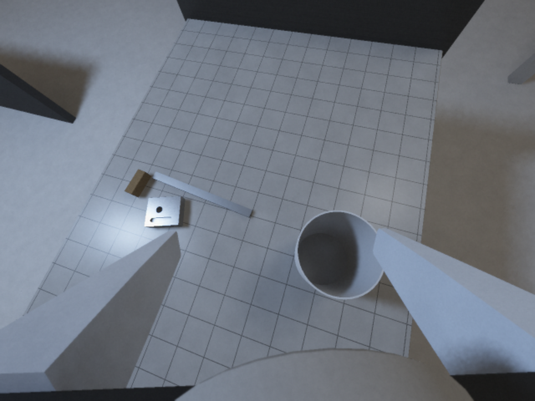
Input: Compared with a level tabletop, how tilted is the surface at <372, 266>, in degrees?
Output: 90
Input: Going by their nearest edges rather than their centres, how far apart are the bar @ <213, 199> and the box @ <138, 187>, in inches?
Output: 0.4
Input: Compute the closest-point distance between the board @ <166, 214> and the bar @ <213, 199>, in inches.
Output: 0.6
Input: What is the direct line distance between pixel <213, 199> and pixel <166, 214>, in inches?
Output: 3.9
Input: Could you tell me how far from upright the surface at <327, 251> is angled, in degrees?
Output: 90
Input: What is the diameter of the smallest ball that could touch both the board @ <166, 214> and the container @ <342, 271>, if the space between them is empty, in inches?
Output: 9.4
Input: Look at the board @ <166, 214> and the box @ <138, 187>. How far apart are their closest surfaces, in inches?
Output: 1.5
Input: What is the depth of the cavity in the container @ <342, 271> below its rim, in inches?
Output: 6.1
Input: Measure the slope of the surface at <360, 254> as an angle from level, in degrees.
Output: 89
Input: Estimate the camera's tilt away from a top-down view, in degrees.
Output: 18
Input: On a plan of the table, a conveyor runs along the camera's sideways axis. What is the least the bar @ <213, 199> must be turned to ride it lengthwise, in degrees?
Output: 23
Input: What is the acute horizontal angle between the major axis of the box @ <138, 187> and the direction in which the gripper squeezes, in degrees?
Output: 66
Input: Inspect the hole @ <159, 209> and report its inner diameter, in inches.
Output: 0.6
